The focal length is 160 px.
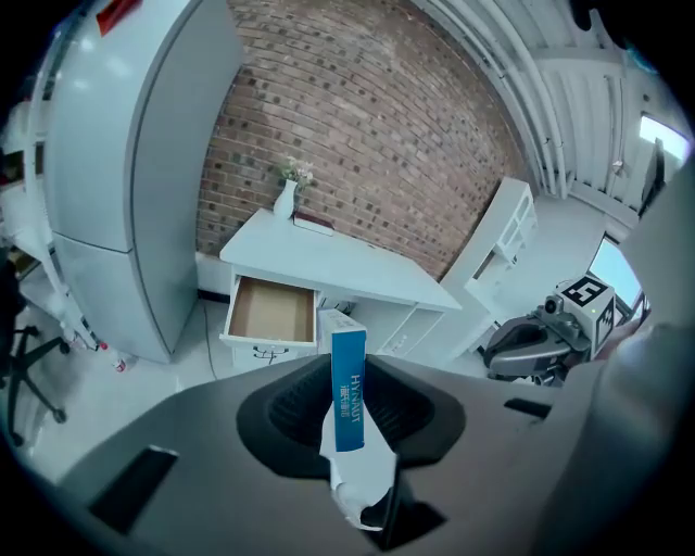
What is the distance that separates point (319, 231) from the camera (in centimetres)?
92.0

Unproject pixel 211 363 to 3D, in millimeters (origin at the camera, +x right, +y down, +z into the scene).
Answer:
(-835, 520, 752)

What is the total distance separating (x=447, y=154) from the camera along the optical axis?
1.005 metres

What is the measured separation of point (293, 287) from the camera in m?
0.745

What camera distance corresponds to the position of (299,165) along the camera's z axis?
2.366 feet

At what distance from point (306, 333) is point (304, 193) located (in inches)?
32.05

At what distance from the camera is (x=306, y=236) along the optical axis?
812mm

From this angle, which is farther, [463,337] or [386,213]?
[463,337]

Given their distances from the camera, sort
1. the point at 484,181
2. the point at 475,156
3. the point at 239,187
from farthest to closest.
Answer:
the point at 484,181, the point at 475,156, the point at 239,187

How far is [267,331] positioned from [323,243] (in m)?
0.493

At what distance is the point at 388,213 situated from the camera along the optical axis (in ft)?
3.882

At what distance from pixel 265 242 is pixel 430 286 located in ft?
3.405

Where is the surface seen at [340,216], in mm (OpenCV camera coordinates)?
(-59, -424, 1092)

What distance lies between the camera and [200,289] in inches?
39.48

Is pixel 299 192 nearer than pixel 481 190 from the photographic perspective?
Yes

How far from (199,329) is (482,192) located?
274.8 centimetres

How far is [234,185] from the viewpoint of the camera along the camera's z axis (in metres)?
0.766

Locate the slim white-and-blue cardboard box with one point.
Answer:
[348,383]
